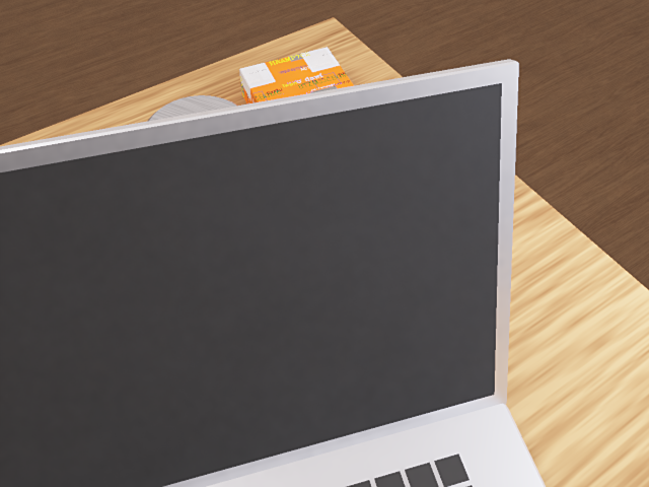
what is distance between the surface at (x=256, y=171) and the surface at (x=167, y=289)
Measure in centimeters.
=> 7.2 cm
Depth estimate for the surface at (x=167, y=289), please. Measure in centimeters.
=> 29.9 cm
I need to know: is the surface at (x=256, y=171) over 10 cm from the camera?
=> yes
